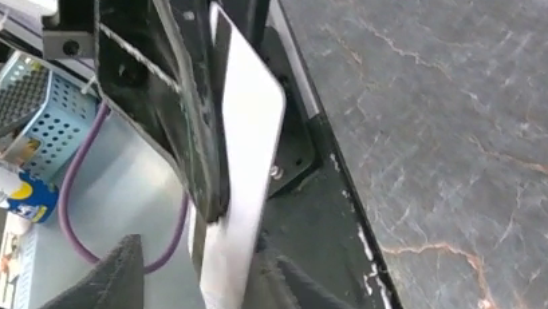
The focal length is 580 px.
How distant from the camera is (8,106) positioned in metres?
0.809

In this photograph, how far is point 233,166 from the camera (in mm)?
144

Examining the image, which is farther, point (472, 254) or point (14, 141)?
point (14, 141)

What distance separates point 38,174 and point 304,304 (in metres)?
0.810

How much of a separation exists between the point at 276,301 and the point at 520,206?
0.866 ft

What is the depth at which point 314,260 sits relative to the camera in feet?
1.343

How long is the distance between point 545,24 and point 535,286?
16.4 cm

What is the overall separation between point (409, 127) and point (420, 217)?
0.069 meters

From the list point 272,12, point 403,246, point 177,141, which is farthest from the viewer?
point 272,12

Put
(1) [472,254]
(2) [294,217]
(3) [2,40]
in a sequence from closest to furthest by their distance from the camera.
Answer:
(1) [472,254], (2) [294,217], (3) [2,40]

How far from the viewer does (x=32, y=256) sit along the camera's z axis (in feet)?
2.491

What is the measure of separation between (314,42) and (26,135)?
44.9 centimetres

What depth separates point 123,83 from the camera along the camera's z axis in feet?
0.644

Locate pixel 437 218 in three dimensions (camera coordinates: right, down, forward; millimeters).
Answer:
(96, 39, 358)

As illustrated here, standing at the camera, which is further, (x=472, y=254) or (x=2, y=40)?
(x=2, y=40)

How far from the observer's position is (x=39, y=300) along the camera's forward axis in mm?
687

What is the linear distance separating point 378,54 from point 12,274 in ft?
1.989

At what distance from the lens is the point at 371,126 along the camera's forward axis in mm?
434

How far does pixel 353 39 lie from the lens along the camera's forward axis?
0.496 meters

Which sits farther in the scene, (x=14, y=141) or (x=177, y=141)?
(x=14, y=141)

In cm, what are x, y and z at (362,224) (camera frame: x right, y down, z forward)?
(5.8, 4.7, 39.6)

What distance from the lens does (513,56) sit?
0.377 metres

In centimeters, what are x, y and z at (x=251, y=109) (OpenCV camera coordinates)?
(-0.6, -1.0, 13.3)
